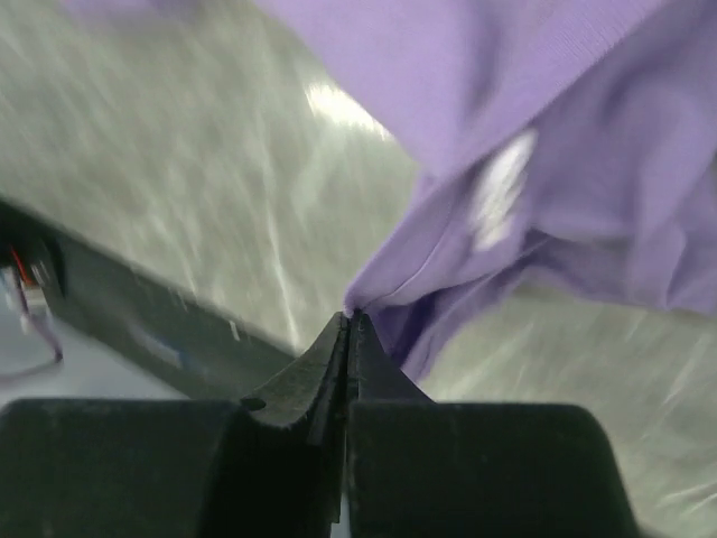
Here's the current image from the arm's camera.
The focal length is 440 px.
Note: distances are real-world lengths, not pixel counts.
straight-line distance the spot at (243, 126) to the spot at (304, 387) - 18.5 centimeters.
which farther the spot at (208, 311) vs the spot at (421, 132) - The spot at (208, 311).
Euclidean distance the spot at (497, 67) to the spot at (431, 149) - 3.4 centimeters.
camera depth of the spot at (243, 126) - 23.2 centimeters.
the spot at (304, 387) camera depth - 8.4 centimeters.
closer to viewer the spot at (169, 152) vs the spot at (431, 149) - The spot at (431, 149).
